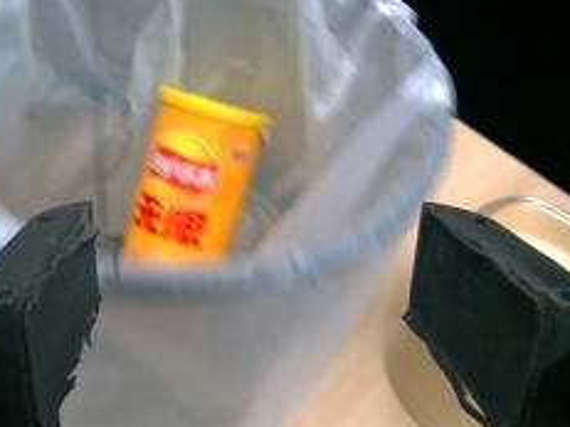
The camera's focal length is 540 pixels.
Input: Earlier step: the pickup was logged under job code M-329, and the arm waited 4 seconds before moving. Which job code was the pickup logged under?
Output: Job code M-329
Input: Of the spot at pixel column 371, row 72 and the can seen at column 196, row 171, which is a longer way from the camera?
Output: The can seen at column 196, row 171, it's more distant.
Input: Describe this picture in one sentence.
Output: An orange canister with a yellow lid leans inside a bin lined with a see-through plastic bag, with a pale gold container to the right and dark gripper jaws at both sides.
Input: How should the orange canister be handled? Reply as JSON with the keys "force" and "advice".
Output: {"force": "gentle", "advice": "Hold it around its sides and avoid squeezing hard, as the body could dent."}
Input: What is the range offset of the spot at pixel column 482, row 60 behind the spot at pixel column 549, row 403?
Output: 37.1 in, approximately.
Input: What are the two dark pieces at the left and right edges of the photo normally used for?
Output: They are normally used to grip and hold objects.
